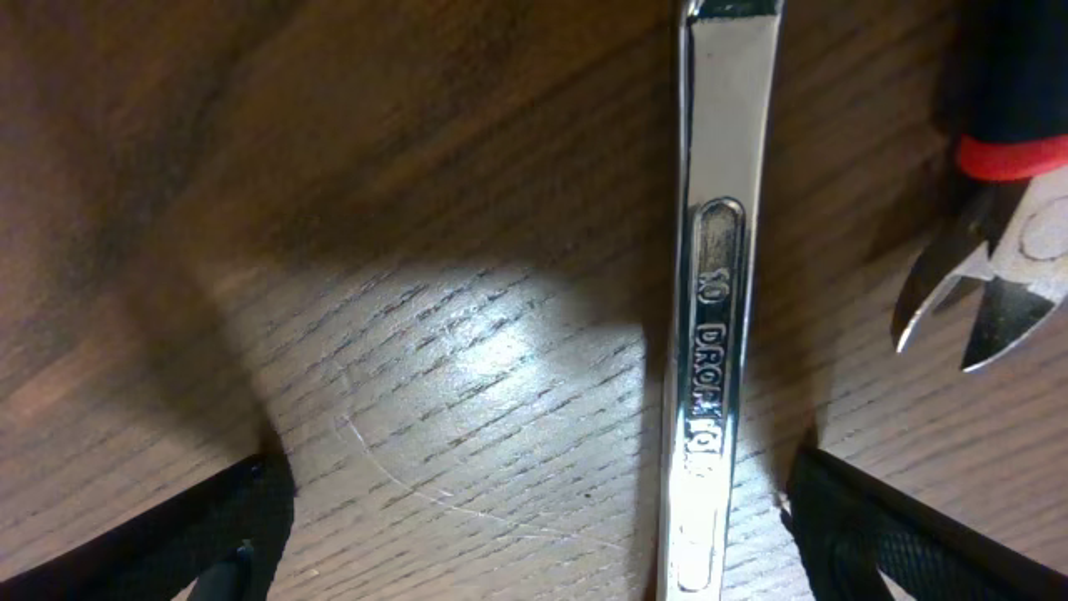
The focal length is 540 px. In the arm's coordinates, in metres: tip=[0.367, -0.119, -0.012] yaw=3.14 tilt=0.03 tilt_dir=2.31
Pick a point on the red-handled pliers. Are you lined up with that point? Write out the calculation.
Red-handled pliers: pixel (998, 247)
Spot straight below the gripper: (527, 486)
Error right in the picture ~ 0.056 m
Error up in the picture ~ 0.050 m
Picture right, in the arm's axes = (cos(yaw), sin(yaw)) = (cos(3.14), sin(3.14)) = (-1.000, 0.002)
Picture up, in the arm's axes = (-sin(yaw), cos(yaw)) = (-0.002, -1.000)
Move = error right * picture right + error up * picture up = 0.056 * (-1.000, 0.002) + 0.050 * (-0.002, -1.000) = (-0.056, -0.050) m
Target = tip + move = (0.367, -0.119) + (-0.056, -0.050) = (0.311, -0.169) m
Distance to move = sqrt((-0.056)**2 + (-0.050)**2) = 0.075 m
Lined up (within 0.02 m)? 0.075 >= 0.02, so no
